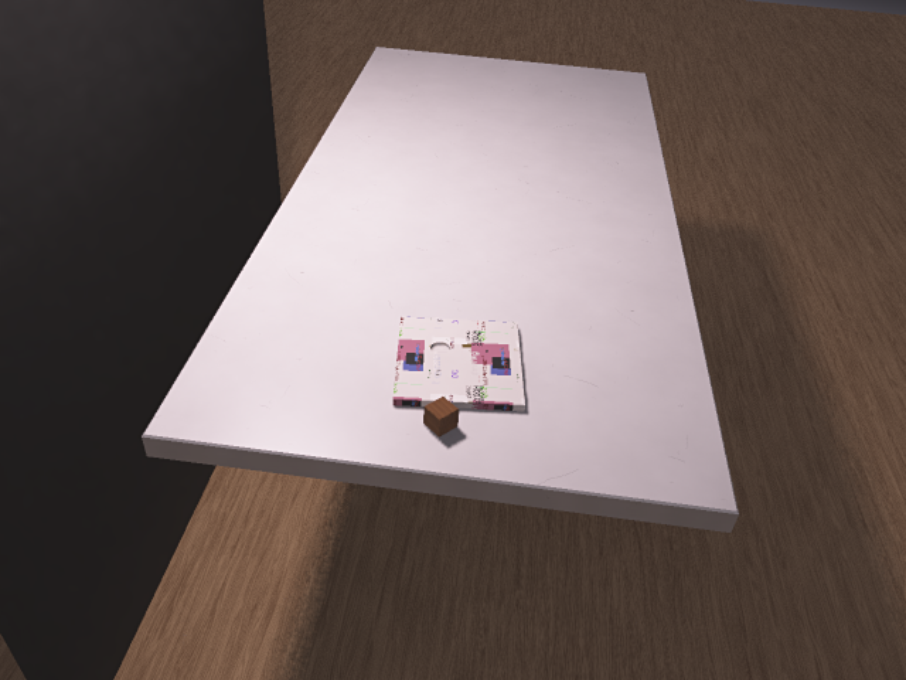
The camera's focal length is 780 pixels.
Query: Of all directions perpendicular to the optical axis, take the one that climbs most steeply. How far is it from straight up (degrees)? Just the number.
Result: 39
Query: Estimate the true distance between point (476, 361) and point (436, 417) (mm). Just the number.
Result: 108
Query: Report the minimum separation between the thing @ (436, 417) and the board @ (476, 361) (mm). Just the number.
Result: 8
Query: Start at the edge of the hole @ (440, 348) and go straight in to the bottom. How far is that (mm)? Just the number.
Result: 4
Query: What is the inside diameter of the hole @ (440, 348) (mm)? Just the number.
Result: 21
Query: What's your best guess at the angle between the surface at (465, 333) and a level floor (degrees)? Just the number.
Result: 0
